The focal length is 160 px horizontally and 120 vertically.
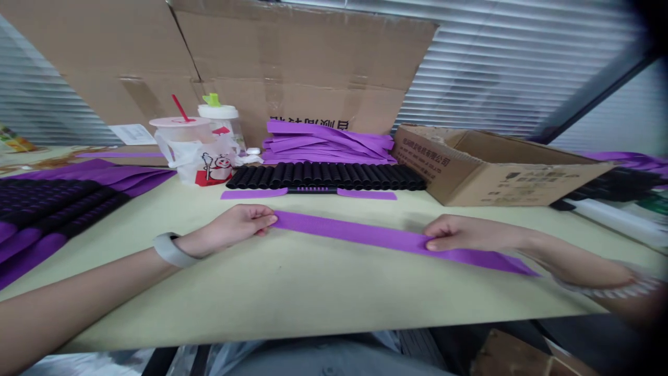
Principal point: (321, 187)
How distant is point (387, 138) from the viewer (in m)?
0.551

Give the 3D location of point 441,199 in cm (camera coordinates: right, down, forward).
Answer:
(28.4, 3.8, 38.8)

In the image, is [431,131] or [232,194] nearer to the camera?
[232,194]

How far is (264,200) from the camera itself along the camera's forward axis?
35.7cm

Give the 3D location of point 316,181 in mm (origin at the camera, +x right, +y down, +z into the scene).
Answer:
(-9, -19, 384)

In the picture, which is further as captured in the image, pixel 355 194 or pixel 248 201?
pixel 355 194

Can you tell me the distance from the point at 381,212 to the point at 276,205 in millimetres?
221

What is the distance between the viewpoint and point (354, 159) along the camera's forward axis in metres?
0.544

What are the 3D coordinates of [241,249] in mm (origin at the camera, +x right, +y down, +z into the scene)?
(-115, 120, 238)

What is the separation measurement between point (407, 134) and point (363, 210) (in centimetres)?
36.7

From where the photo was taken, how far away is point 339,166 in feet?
1.493

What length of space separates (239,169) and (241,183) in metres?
0.096

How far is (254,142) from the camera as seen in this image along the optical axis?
57.7cm

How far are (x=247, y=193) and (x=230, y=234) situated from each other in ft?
0.610

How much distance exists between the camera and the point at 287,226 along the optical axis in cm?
27.3

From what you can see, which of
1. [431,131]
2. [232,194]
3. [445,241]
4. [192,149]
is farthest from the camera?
[431,131]

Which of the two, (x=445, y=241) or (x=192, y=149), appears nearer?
(x=445, y=241)

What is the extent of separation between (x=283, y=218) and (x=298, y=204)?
0.081m

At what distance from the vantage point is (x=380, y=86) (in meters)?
0.466

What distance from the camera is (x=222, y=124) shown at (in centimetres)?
41.5

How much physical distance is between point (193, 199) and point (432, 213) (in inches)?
19.90

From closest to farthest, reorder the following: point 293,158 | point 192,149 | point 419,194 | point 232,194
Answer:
point 192,149, point 232,194, point 419,194, point 293,158

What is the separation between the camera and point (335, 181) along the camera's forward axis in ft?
1.266
